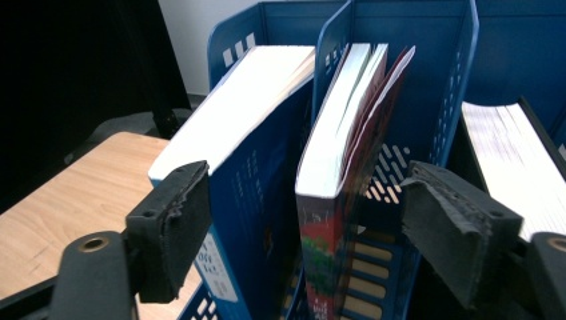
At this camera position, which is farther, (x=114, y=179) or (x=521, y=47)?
(x=114, y=179)

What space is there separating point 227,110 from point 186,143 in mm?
35

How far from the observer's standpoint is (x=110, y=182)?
520 mm

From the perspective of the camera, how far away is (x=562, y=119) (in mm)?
213

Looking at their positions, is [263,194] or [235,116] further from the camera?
[263,194]

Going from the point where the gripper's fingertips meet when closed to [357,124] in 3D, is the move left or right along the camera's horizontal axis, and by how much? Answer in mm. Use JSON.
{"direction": "right", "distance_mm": 31}

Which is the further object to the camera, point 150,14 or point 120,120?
point 120,120

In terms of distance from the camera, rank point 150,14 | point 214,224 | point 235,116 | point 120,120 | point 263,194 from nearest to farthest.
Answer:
1. point 214,224
2. point 235,116
3. point 263,194
4. point 150,14
5. point 120,120

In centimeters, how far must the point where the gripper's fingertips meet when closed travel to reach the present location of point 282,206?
13.2

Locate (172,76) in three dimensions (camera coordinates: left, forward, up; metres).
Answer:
(0.580, 1.532, 0.441)

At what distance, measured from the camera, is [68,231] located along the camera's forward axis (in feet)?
1.446

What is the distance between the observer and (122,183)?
51.4 centimetres

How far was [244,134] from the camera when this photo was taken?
0.150 metres

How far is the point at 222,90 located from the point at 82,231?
393 millimetres

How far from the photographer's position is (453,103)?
173 millimetres

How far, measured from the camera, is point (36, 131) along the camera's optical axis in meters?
1.329

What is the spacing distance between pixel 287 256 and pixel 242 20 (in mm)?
220

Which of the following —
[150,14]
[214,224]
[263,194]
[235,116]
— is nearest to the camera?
[214,224]

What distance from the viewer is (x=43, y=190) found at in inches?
20.68

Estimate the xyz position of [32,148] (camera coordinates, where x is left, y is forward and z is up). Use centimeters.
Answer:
(115.9, 133.6, 5.1)

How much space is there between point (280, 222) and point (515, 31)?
0.218 metres

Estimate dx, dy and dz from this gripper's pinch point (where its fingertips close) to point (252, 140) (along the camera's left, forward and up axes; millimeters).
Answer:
(25, 46, 17)

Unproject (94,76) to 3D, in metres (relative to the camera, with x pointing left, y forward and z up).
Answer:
(0.969, 1.482, 0.428)

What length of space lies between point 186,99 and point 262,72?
154.2 centimetres

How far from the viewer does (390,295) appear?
0.312 meters

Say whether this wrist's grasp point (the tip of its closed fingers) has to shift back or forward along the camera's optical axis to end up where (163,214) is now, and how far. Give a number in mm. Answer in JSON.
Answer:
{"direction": "back", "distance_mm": 46}

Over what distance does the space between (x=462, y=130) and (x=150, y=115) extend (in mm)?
1815
